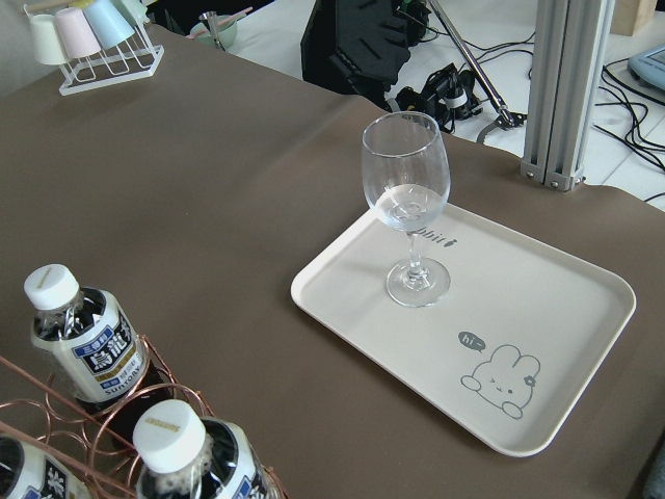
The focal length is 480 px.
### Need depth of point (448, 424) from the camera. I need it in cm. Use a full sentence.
Relative to the camera, point (448, 424) sits at a depth of 42.6 centimeters.

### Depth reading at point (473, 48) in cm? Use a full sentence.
The distance from the camera to point (473, 48) is 107.6 centimeters.

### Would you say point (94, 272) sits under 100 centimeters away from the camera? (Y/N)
Y.

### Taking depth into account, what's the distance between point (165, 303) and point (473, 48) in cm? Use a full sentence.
The distance separating point (165, 303) and point (473, 48) is roughly 87.7 centimeters.

